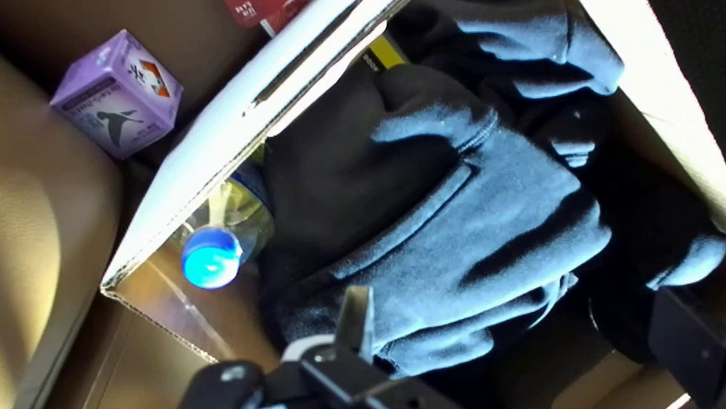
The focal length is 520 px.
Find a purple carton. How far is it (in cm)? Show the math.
Pixel: (119, 95)
Endpoints: (85, 133), (158, 61)
Apparent span = sqrt((158 - 85)^2 + (133 - 61)^2) = 103 px
True span: about 8.2 cm
Depth = focal length * true span / apparent span = 520 * 8.2 / 103 = 41.4 cm
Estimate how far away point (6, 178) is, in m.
0.27
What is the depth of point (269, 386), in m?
0.11
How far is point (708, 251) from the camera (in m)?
0.41
